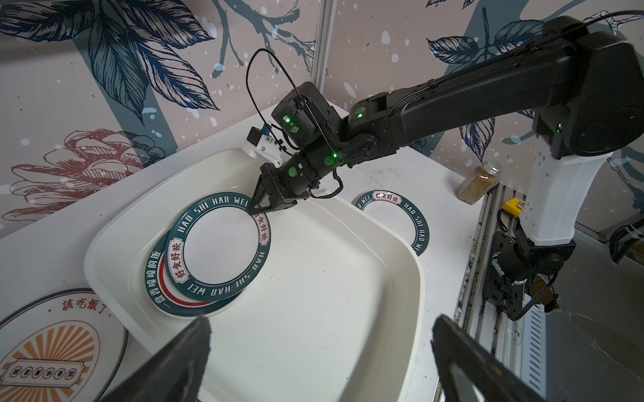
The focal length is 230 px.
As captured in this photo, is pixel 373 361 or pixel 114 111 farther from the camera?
pixel 114 111

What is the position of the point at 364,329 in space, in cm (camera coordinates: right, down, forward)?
(7.5, 21.4, 38.9)

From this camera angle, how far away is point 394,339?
14.10 inches

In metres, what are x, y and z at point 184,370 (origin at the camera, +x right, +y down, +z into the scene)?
(-0.047, 0.056, 0.078)

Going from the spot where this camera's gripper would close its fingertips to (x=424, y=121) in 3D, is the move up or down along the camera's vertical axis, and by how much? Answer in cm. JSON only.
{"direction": "up", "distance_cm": 13.6}

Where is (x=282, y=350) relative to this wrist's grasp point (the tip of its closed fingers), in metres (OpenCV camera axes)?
(-0.058, 0.173, 0.258)

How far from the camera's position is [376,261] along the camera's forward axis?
45.6 centimetres

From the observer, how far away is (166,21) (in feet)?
1.460

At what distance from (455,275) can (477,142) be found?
1.359ft

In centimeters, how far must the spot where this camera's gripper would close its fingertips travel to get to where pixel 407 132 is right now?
25.5

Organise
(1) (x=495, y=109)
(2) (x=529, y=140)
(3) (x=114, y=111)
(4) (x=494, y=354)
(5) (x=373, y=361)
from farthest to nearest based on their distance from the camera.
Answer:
(2) (x=529, y=140) → (3) (x=114, y=111) → (4) (x=494, y=354) → (5) (x=373, y=361) → (1) (x=495, y=109)

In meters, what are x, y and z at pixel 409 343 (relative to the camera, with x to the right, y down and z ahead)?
(0.126, 0.196, 0.321)

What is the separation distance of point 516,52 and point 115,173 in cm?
71.3

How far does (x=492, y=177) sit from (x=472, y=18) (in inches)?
14.27

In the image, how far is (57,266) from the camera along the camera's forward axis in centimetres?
37.4

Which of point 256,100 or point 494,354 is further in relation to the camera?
point 256,100

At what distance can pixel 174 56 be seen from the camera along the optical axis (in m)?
0.486

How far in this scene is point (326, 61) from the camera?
2.794 ft

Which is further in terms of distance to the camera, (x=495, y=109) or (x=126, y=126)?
(x=126, y=126)

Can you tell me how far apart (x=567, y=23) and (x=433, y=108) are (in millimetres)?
143

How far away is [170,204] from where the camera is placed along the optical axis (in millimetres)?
421

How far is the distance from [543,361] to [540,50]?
1.590 feet

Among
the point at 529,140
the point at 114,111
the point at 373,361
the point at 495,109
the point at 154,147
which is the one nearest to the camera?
the point at 495,109

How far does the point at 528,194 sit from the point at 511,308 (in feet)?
0.751

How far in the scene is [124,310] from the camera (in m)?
0.275

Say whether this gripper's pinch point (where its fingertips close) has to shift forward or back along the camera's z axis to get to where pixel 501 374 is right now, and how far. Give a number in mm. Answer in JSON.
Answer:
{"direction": "back", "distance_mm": 30}

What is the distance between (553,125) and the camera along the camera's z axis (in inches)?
10.50
